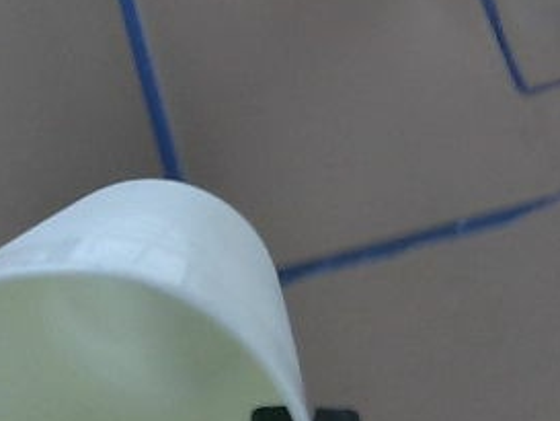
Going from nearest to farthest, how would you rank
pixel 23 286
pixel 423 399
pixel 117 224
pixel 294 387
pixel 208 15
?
pixel 294 387 < pixel 117 224 < pixel 23 286 < pixel 423 399 < pixel 208 15

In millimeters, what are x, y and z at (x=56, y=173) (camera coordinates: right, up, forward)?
(-125, 21, 526)

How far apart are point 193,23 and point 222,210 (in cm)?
38.4

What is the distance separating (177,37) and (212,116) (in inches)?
2.16

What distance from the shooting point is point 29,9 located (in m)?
0.553

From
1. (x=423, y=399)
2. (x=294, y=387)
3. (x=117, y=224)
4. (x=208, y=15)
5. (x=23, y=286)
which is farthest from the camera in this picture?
(x=208, y=15)

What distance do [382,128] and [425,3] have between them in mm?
103

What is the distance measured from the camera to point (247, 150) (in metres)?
0.564

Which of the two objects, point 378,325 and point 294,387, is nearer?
point 294,387

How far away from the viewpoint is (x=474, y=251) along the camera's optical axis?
1.920ft

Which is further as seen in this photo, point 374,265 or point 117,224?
point 374,265

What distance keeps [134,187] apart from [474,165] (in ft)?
1.390

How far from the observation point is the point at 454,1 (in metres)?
0.645

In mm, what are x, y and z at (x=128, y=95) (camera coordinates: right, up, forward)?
(-89, 67, 553)

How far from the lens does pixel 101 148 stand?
53.9 cm

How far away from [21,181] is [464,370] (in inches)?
10.69

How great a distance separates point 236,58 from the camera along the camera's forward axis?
582 millimetres

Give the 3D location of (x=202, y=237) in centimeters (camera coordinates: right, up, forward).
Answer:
(-1.5, -0.5, 18.4)

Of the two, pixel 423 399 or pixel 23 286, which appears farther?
pixel 423 399

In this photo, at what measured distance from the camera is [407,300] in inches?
22.12

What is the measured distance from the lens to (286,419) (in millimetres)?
154

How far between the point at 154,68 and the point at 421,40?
0.599ft

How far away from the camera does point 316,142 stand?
57.9 cm
